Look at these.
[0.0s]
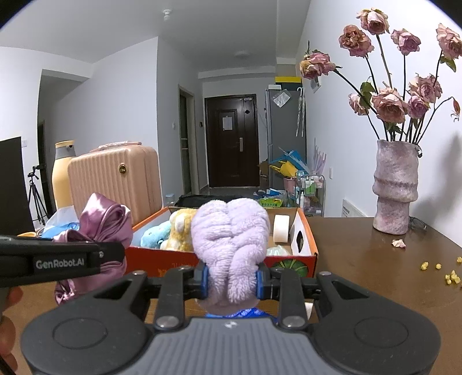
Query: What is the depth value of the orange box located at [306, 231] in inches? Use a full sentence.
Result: The depth of the orange box located at [306, 231] is 14 inches.
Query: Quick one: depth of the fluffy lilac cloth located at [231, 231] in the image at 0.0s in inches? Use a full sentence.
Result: From where the picture was taken, the fluffy lilac cloth located at [231, 231] in the image at 0.0s is about 5 inches away.
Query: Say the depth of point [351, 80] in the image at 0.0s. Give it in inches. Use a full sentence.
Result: The distance between the camera and point [351, 80] in the image at 0.0s comes out to 41 inches.
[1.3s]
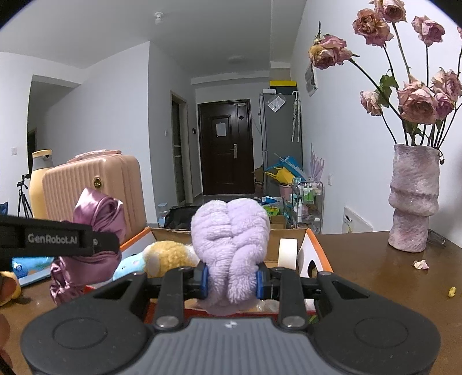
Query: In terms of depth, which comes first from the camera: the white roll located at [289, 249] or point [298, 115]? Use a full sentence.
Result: The white roll located at [289, 249] and point [298, 115] differ in depth, and the closer of them is the white roll located at [289, 249].
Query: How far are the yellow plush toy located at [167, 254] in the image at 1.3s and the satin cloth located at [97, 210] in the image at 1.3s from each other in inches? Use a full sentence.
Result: The direct distance between the yellow plush toy located at [167, 254] in the image at 1.3s and the satin cloth located at [97, 210] in the image at 1.3s works out to 4 inches.
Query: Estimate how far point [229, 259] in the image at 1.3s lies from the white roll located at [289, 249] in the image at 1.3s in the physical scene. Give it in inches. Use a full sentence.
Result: From the white roll located at [289, 249] in the image at 1.3s to point [229, 259] in the image at 1.3s it is 10 inches.
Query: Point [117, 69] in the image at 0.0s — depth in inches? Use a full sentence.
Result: Point [117, 69] in the image at 0.0s appears at a camera distance of 95 inches.
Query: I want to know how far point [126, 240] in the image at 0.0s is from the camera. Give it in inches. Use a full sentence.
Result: From where the picture was taken, point [126, 240] in the image at 0.0s is about 7 inches away.
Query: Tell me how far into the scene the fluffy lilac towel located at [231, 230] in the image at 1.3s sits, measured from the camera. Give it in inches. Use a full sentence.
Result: The camera sees the fluffy lilac towel located at [231, 230] in the image at 1.3s at a depth of 5 inches.
